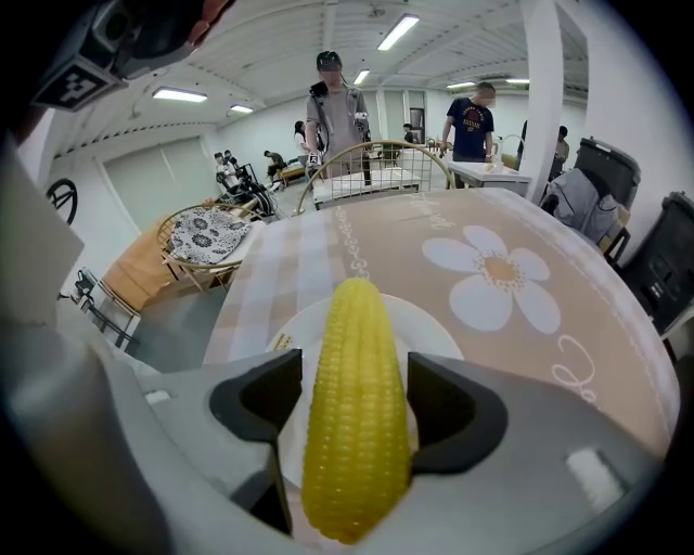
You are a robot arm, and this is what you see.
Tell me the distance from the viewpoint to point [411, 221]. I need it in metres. approx. 0.246 m
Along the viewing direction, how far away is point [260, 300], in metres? approx. 0.174 m
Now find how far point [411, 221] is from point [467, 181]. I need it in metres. approx. 1.459 m
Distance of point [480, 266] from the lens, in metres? approx. 0.162 m
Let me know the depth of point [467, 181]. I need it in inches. approx. 44.5 in
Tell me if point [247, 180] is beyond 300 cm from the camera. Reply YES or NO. NO
